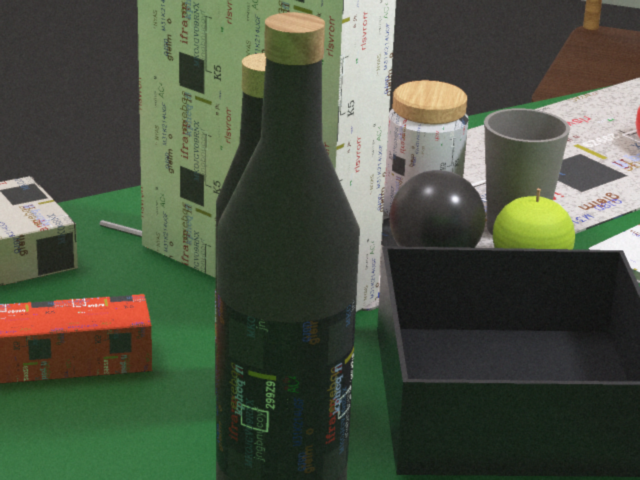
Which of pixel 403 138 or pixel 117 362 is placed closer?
pixel 117 362

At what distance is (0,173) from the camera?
324.7 centimetres

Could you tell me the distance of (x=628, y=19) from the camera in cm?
427.9

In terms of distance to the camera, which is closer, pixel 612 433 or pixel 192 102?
pixel 612 433

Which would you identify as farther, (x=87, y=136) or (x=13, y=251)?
(x=87, y=136)

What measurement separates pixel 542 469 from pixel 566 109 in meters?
0.600

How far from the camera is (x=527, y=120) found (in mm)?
1234

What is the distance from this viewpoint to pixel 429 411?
926mm

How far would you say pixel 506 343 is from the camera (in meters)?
1.085

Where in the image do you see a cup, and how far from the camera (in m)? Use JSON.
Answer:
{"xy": [521, 159], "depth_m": 1.184}

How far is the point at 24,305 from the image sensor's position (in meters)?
1.041

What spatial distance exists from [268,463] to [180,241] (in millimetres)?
347

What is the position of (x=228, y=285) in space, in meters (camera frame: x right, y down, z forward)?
(-0.048, 0.024, 0.817)

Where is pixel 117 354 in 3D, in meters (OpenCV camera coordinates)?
(-0.134, 0.076, 1.029)

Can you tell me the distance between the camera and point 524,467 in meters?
0.947

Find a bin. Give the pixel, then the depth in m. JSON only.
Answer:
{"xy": [511, 339], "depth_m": 1.090}

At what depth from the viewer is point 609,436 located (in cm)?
93.9

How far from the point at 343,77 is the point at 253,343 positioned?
0.256 m

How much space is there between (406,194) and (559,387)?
0.276 meters
